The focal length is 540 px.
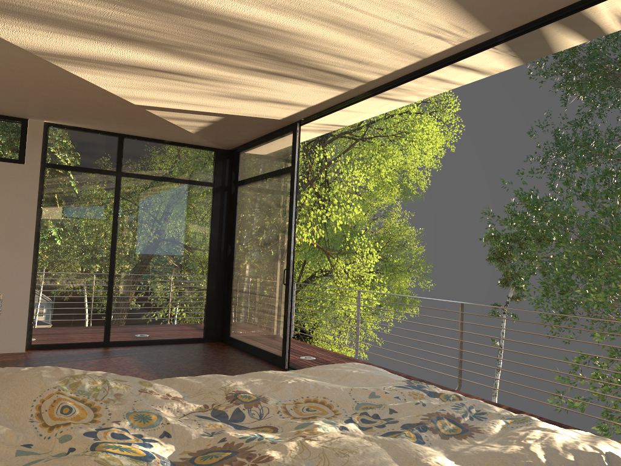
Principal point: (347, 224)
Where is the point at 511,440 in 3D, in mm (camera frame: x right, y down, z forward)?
(464, 611, 1524)

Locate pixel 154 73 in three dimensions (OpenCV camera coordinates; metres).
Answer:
(-1.22, -0.96, 3.39)

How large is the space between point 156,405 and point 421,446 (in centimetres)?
83

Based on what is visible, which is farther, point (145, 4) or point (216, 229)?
point (216, 229)

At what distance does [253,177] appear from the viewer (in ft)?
20.8

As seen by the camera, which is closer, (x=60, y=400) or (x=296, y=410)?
(x=60, y=400)

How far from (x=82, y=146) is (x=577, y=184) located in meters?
7.97

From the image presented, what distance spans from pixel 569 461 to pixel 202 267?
5.95m

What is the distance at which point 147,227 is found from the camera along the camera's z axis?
6449 millimetres

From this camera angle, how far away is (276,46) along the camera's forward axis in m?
3.07

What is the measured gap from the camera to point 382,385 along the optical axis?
86.7 inches

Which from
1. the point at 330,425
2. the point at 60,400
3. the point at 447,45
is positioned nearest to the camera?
the point at 60,400

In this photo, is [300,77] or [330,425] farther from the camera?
[300,77]

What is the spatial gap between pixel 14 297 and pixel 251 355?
2536mm

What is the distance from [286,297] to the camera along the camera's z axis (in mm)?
5377

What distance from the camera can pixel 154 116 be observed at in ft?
15.3

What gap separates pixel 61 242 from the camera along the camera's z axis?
19.5 feet

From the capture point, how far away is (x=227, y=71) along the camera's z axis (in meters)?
3.48

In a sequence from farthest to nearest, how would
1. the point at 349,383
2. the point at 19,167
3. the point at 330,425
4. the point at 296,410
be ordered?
the point at 19,167, the point at 349,383, the point at 296,410, the point at 330,425

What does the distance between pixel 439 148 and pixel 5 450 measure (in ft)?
43.6

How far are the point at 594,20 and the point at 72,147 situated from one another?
213 inches

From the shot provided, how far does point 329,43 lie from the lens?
3.11 metres

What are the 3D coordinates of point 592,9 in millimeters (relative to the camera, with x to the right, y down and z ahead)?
(1339, -1178, 2930)
